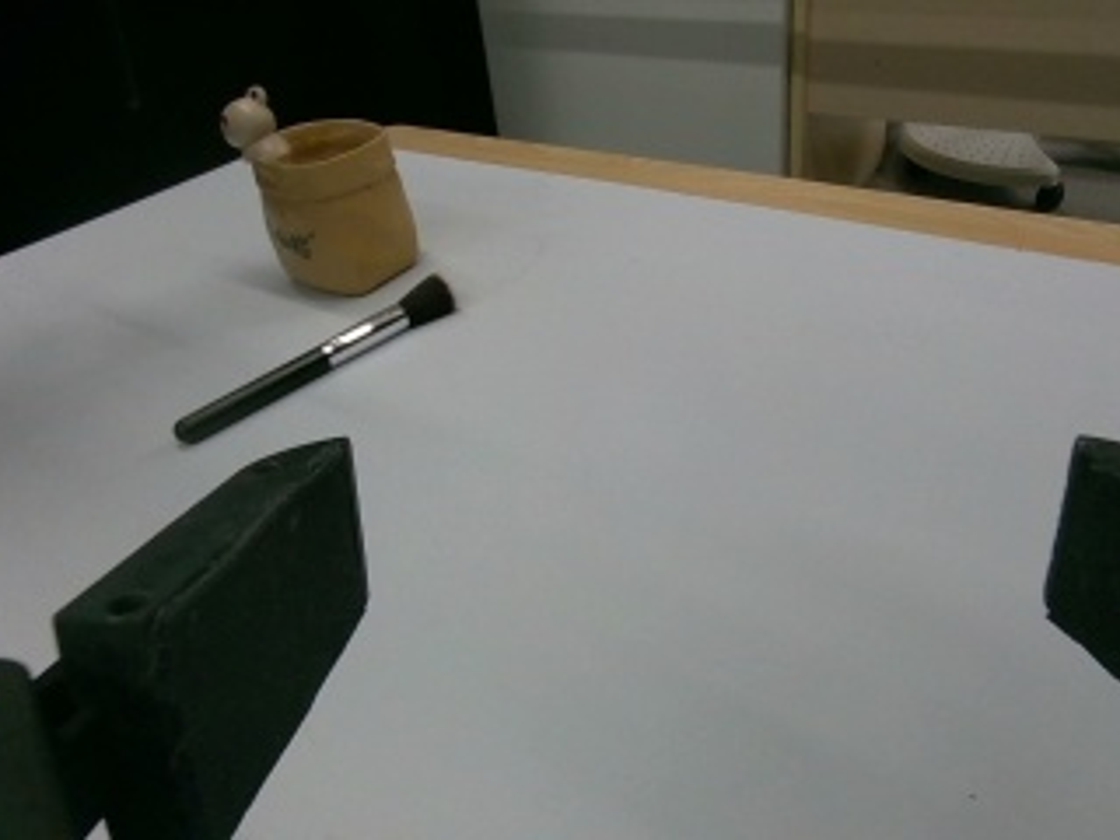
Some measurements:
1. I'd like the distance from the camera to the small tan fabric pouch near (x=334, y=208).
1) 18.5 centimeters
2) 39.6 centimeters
2
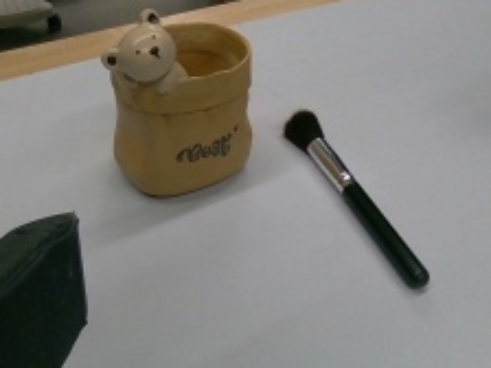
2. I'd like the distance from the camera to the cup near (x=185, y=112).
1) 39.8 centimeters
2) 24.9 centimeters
2
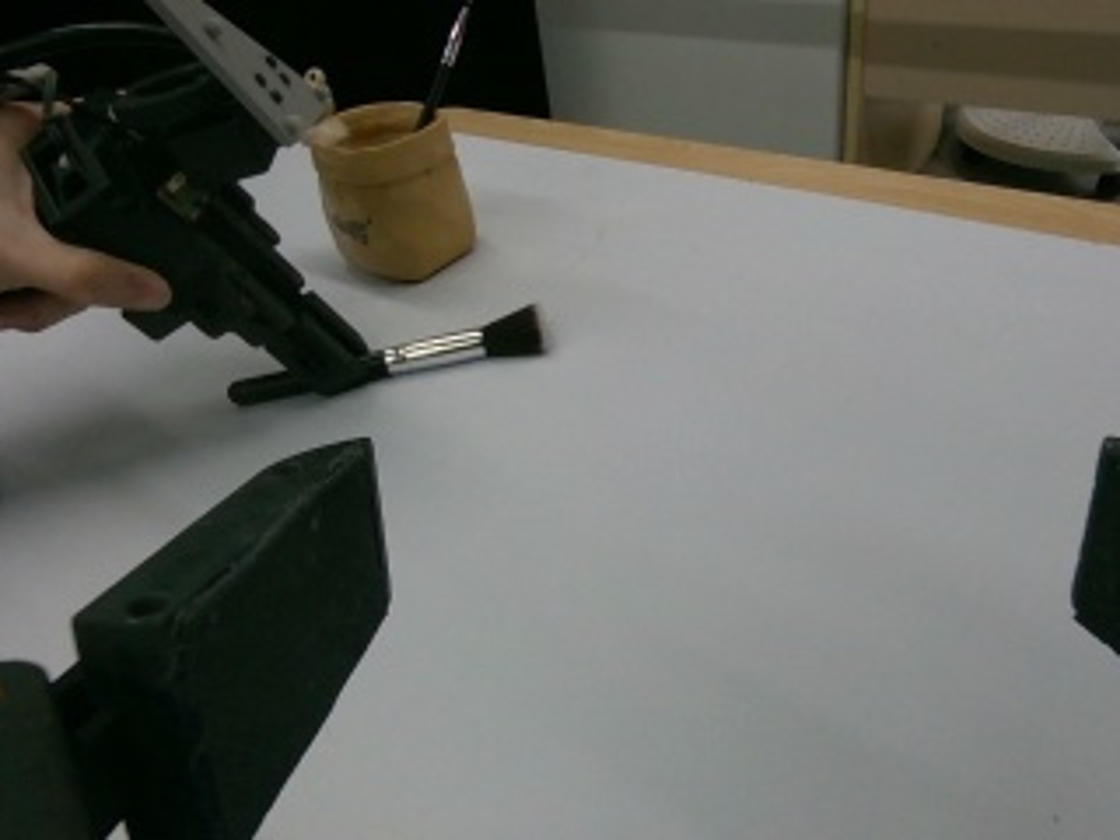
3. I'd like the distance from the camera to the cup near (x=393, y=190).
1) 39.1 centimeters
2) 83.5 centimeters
1
